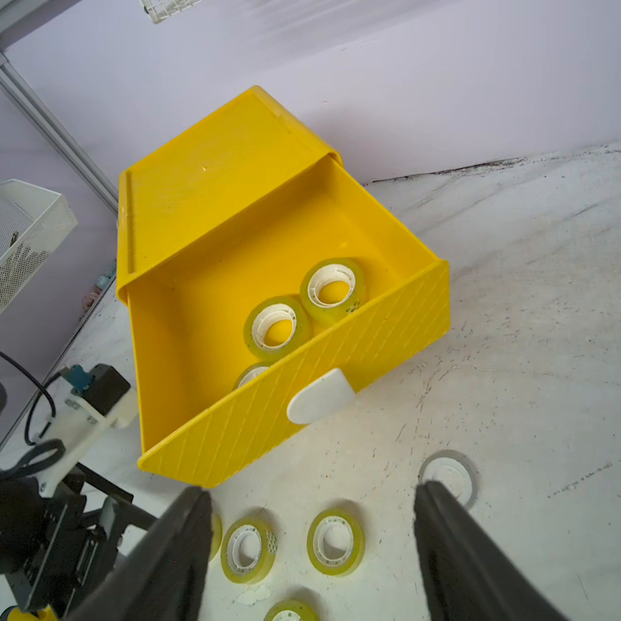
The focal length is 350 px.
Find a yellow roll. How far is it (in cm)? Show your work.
Position in the image: (334, 559)
Edges: (307, 542), (365, 542)
Span in pixels = 365 - 307 = 58 px
True span ≈ 5.0 cm
Depth = focal length × true span / span in pixels = 350 × 5.0 / 58 = 30.2 cm
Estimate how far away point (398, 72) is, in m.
0.451
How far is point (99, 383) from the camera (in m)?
0.287
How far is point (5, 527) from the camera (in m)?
0.228
